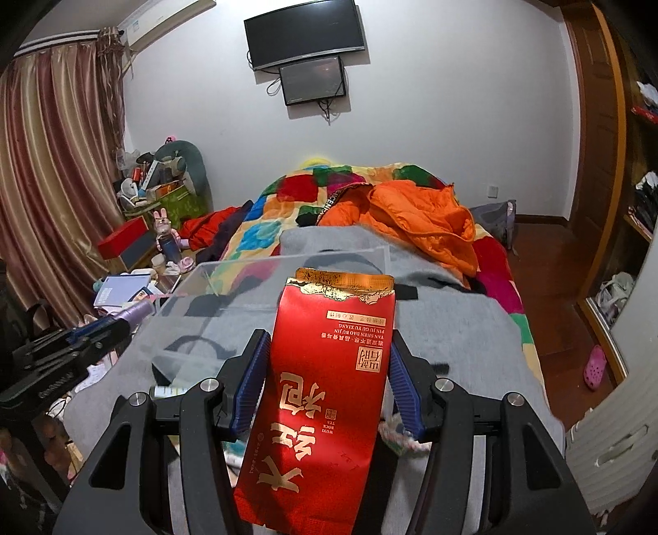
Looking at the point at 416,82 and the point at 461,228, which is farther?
the point at 416,82

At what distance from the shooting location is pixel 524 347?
39.2 cm

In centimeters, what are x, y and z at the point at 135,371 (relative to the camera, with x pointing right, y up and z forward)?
(-26.7, -13.8, 26.7)

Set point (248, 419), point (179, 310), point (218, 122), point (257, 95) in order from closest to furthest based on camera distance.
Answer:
point (248, 419) → point (179, 310) → point (257, 95) → point (218, 122)

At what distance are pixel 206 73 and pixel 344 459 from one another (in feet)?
7.037

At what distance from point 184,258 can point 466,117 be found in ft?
6.320

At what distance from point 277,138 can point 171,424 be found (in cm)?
185.5

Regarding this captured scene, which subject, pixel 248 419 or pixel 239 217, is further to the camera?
pixel 239 217

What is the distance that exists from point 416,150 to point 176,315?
5.698 feet

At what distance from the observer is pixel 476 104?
1.209 meters

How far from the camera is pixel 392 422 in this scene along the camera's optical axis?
179 millimetres

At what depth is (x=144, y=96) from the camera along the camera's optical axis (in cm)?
134.2

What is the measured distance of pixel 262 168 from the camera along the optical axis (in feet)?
5.713

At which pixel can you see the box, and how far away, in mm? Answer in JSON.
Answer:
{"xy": [230, 288], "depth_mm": 346}

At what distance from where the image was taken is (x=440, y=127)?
4.529 feet

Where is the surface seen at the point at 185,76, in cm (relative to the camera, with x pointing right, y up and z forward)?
(-105.8, 150.2, 128.4)

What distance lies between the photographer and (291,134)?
1573 mm

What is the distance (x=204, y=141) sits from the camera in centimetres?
162.2

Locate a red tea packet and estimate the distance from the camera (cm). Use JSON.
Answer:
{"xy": [325, 395], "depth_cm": 9.7}
